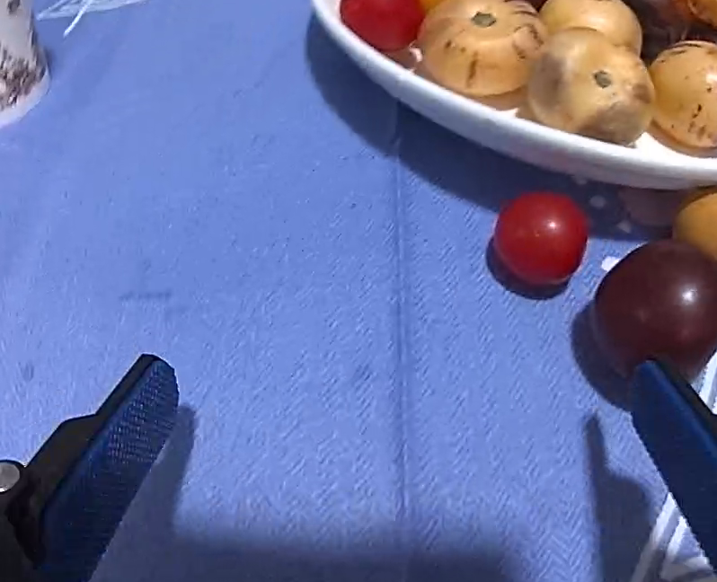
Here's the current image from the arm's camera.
the small orange fruit at (712, 224) further from lens than the big dark plum at (664, 308)
Return a boolean.
True
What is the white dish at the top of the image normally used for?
Holding or serving food
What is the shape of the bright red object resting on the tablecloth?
Round, like a ball
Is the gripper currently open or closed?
The gripper is open.
